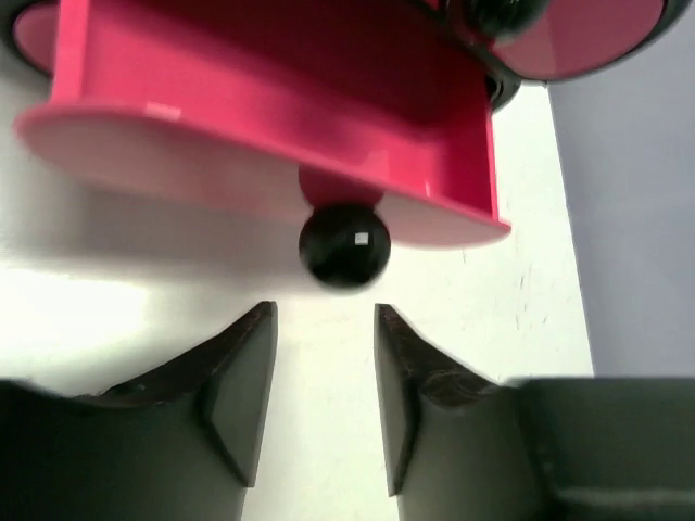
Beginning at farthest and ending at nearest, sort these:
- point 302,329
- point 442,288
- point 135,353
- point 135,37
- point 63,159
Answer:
point 442,288, point 302,329, point 135,353, point 135,37, point 63,159

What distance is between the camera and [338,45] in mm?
170

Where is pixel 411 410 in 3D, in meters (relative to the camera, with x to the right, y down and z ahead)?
(0.012, 0.024, 0.071)

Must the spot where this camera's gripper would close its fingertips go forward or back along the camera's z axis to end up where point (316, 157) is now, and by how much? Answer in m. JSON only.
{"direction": "back", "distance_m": 0.039}

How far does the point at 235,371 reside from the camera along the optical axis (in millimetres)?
93

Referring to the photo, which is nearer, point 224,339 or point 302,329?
point 224,339

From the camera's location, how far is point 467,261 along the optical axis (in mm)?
368

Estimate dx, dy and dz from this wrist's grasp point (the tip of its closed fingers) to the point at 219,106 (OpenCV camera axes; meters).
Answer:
(-0.038, -0.073, 0.003)

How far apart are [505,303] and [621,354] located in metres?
0.269

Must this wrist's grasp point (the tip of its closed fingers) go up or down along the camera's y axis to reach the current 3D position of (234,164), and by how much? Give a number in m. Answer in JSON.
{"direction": "up", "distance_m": 0.043}

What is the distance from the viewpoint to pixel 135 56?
13.6cm

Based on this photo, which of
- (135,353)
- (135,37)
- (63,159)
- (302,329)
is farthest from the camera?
(302,329)

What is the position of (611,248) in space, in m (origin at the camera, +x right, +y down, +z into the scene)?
(0.359, -0.022, 0.556)

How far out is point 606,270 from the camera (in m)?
0.561

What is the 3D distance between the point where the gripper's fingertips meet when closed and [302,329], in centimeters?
9.5

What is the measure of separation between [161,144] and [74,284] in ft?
0.334

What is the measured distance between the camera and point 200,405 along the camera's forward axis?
2.82 inches

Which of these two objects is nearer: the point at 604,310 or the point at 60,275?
the point at 60,275

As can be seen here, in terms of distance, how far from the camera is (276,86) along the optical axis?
0.544ft

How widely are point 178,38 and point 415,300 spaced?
0.746 ft

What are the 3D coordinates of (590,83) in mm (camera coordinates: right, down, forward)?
(338, -245, 568)

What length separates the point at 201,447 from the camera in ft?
0.236

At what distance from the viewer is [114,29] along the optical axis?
0.431 feet

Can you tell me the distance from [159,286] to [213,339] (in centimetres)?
9.9

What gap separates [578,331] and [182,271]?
19.27 inches

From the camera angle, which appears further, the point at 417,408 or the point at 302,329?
the point at 302,329

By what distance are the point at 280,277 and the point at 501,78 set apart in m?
0.145
